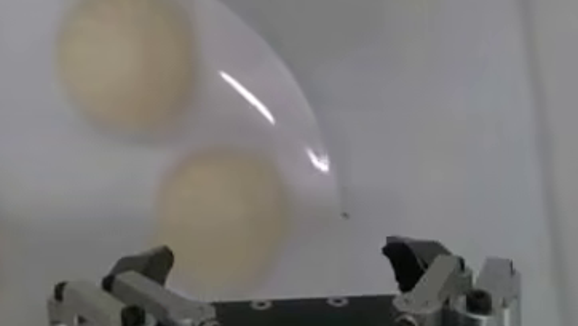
[INFO] the baozi located at (221, 210) width across: 85 mm
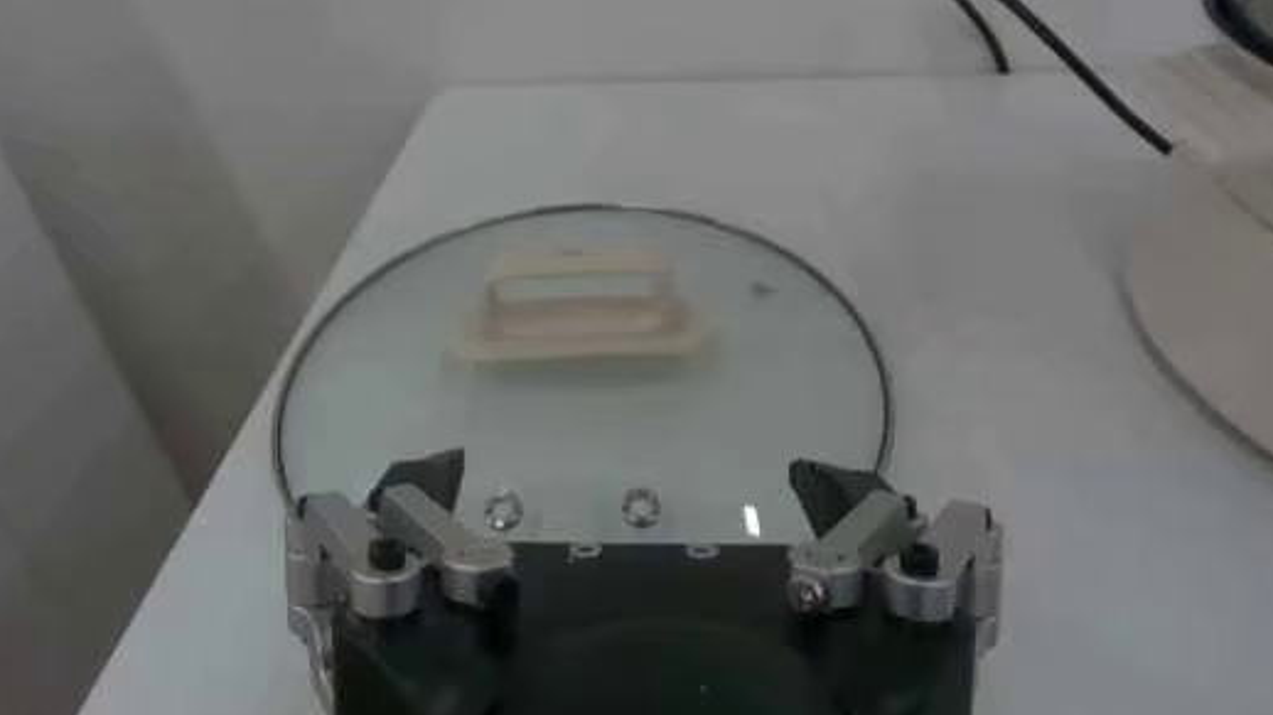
[INFO] the white handle located at (583, 305) width across: 48 mm
